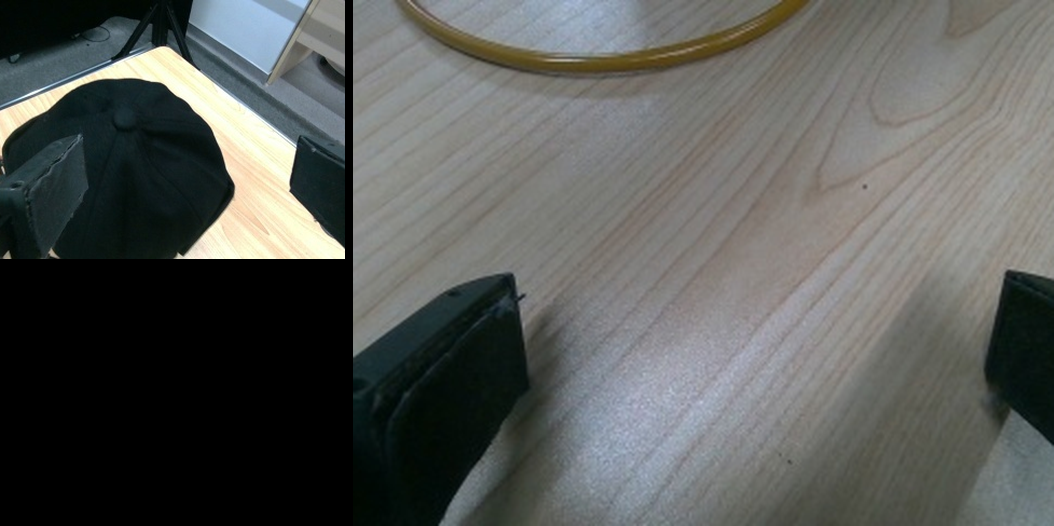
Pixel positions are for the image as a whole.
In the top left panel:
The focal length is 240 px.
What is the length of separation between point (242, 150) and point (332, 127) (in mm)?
1199

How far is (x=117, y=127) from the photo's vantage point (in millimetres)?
149

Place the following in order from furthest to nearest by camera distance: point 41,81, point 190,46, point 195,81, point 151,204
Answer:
point 190,46
point 41,81
point 195,81
point 151,204

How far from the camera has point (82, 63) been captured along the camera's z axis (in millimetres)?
1466

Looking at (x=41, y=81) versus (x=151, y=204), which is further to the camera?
(x=41, y=81)

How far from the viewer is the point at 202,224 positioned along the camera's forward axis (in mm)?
188

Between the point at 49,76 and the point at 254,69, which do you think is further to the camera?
the point at 254,69

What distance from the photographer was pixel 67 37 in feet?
4.939

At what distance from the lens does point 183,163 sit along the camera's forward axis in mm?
175

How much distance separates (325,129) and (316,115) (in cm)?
10.4

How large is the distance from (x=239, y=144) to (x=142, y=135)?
0.355 metres

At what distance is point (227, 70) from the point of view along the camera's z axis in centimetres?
158.7

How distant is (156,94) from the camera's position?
0.181 meters

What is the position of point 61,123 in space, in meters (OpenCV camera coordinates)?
(-0.081, -0.004, 0.169)

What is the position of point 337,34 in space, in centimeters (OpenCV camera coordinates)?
(79.6, -46.0, 113.1)

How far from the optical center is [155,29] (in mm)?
1501

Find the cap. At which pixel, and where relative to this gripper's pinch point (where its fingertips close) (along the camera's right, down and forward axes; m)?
[125, 162], offset (-0.037, 0.014, 0.034)

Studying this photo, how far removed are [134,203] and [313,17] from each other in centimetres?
138.7
